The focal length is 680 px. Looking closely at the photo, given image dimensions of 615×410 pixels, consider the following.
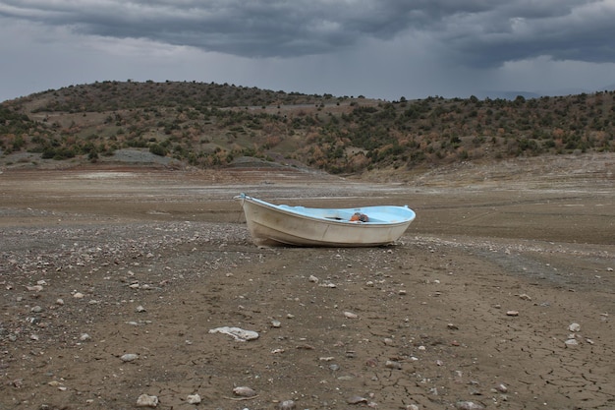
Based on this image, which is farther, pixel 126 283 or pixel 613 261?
pixel 613 261

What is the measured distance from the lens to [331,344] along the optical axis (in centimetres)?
716

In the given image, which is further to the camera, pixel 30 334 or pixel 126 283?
pixel 126 283

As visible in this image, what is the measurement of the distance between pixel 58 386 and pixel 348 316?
145 inches

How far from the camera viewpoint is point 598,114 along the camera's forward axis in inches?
2196

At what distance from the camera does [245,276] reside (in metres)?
10.5

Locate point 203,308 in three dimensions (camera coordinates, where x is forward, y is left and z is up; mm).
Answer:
(8391, 1287, -1281)

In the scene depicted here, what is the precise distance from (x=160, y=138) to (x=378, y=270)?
45412mm

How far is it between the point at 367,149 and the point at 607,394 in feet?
161

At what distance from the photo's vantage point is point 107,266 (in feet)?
34.1

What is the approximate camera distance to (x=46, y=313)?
7.60m

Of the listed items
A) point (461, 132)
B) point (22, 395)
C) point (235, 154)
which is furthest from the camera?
point (461, 132)

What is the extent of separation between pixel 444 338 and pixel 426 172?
103 feet

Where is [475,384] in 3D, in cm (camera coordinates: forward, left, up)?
(620, -154, -165)

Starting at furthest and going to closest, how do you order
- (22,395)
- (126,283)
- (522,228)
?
(522,228)
(126,283)
(22,395)

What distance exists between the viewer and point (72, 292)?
8.62m

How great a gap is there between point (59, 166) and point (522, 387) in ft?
113

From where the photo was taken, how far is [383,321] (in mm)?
8188

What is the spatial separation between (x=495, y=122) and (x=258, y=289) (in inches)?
2004

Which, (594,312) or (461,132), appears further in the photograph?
(461,132)

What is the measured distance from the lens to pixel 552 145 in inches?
1508

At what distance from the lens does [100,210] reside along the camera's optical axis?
72.9 feet

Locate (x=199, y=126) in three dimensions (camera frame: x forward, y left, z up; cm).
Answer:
(6003, 956, 698)
